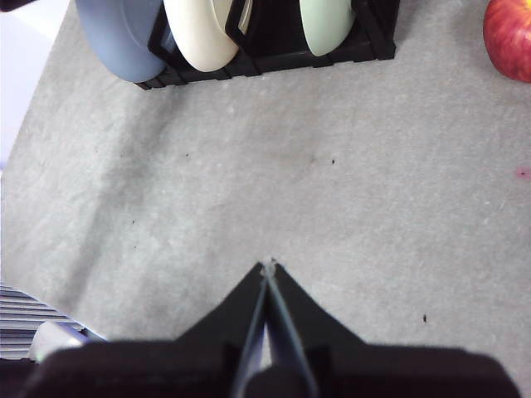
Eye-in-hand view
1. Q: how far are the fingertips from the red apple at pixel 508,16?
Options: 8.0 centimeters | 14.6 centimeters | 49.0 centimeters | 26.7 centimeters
26.7 centimeters
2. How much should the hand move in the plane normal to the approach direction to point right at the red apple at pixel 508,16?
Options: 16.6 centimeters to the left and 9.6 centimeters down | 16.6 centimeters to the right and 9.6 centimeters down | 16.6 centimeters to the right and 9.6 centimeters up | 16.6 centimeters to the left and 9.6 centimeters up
16.6 centimeters to the right and 9.6 centimeters up
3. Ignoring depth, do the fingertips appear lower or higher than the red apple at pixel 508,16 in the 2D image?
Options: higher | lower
lower
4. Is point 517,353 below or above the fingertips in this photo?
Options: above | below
below
